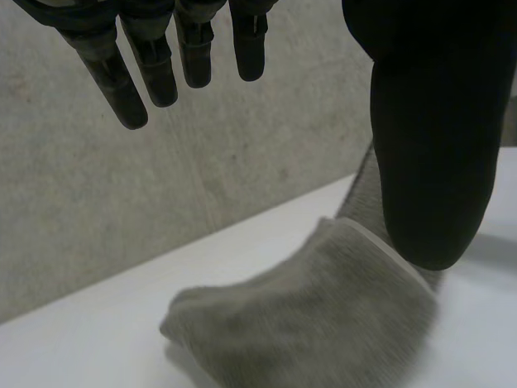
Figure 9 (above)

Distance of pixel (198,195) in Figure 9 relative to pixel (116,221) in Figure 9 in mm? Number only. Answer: 180
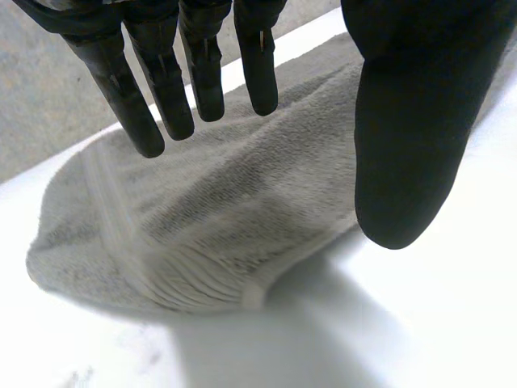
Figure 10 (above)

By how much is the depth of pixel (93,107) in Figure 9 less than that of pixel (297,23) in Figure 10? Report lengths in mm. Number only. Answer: 129
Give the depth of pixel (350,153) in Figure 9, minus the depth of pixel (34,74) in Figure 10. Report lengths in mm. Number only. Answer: 333
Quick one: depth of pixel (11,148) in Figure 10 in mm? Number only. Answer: 584
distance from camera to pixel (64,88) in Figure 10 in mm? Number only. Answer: 589
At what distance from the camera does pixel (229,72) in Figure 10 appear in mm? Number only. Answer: 671
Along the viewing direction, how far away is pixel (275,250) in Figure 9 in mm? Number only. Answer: 578
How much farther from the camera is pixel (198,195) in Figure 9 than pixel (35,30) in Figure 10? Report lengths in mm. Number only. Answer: 197
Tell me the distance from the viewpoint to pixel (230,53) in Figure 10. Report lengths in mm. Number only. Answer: 714
